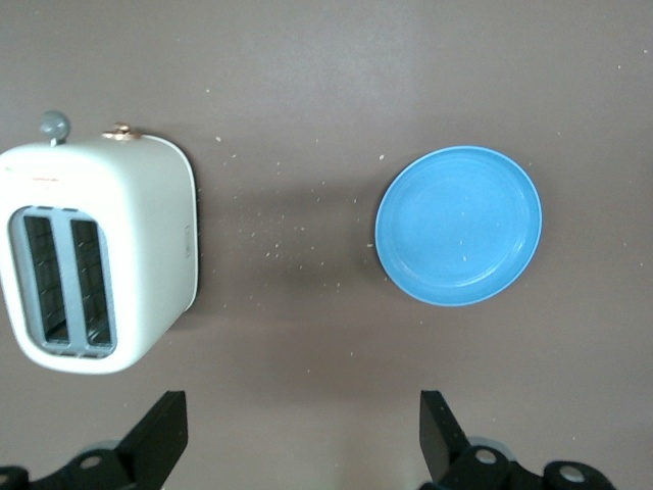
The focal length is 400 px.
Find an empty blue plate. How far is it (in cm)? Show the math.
Pixel: (459, 225)
Edge pixels: (374, 226), (542, 226)
Apparent span = 542 - 374 = 168 px
Real span: about 20.1 cm
Depth = focal length * real span / apparent span = 400 * 20.1 / 168 = 47.9 cm
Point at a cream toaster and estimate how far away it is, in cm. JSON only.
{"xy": [97, 260], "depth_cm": 38.0}
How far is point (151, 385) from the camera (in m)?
0.59
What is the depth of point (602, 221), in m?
0.49
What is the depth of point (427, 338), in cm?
54.7
